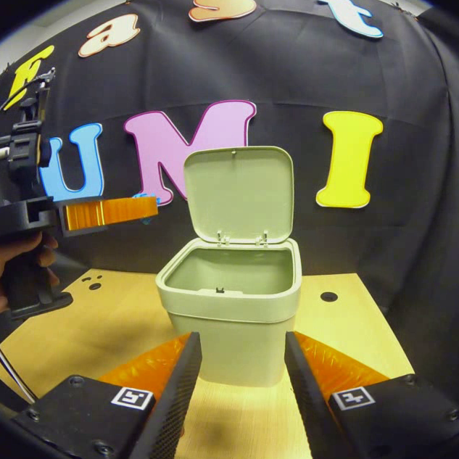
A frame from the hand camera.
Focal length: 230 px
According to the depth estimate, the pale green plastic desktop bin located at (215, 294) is 267 mm from the camera.
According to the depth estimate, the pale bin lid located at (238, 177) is 383 mm from the camera.
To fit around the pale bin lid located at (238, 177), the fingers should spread 191 mm.
